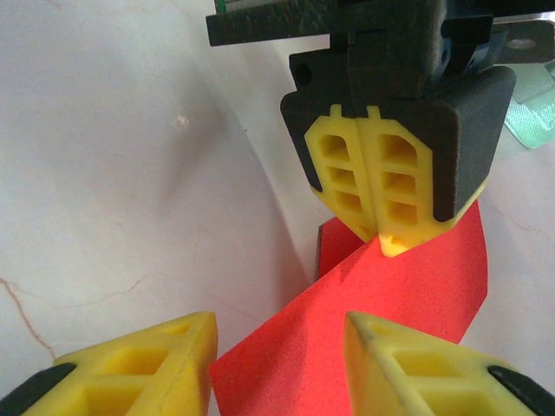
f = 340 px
With respect to the gripper tips, the lateral displacement of the red paper at [428, 282] is 7.4 cm to the right.
For the fingertips to be even with the red paper at [428, 282], the arm must advance 6.6 cm.
